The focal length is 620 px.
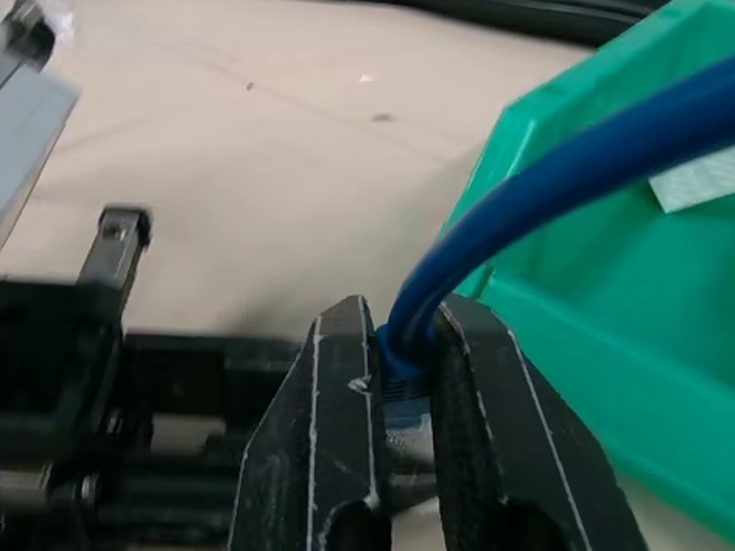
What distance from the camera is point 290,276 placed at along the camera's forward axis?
214 mm

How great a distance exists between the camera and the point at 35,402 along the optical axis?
0.363 ft

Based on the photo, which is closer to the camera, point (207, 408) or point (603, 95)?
point (207, 408)

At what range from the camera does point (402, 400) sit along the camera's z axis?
89mm

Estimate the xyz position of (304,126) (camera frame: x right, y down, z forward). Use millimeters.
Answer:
(-31, -74, 302)

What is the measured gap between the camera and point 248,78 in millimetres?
345

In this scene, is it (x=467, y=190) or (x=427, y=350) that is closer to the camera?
(x=427, y=350)

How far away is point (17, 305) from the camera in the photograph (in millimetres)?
124

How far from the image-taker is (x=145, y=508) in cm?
12.6

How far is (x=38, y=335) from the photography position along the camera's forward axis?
120mm

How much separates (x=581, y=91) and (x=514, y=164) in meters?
0.034

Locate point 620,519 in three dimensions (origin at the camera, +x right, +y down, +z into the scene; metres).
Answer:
(0.024, 0.023, 0.060)

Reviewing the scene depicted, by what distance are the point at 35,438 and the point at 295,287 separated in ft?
0.366

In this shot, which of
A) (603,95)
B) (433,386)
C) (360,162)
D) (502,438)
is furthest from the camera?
(360,162)

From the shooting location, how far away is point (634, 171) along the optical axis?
0.055 m

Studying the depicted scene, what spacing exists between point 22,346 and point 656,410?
0.416ft

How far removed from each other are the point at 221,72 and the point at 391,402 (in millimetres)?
308

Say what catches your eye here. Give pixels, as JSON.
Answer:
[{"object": "cable", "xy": [595, 133]}]
